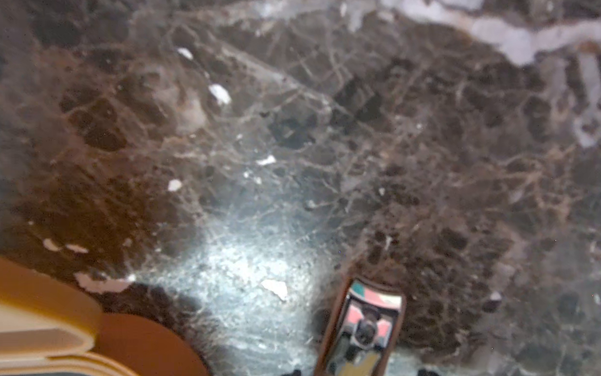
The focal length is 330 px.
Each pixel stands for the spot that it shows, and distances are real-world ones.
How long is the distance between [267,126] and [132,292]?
0.071 meters

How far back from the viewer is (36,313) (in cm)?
7.2

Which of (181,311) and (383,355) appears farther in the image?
(181,311)

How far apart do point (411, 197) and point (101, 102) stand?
89 millimetres

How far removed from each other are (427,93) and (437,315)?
0.060 m

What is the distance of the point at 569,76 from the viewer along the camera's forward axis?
6.9cm

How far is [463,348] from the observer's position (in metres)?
0.093

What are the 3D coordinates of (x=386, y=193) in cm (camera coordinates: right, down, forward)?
(2.4, 0.2, 8.8)

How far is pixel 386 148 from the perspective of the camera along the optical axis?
85mm

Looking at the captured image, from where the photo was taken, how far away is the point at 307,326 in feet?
0.344

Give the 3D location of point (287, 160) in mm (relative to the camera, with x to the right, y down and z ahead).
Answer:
(-3, -7, 93)

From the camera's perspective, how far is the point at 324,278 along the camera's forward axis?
9.9 cm

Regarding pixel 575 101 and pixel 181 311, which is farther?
pixel 181 311

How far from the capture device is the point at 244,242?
0.103 m

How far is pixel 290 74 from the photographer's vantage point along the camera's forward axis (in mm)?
87

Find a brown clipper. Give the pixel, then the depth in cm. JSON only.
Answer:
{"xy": [363, 332], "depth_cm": 9.5}

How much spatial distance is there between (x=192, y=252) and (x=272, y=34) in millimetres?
64

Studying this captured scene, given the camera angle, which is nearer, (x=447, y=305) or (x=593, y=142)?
(x=593, y=142)
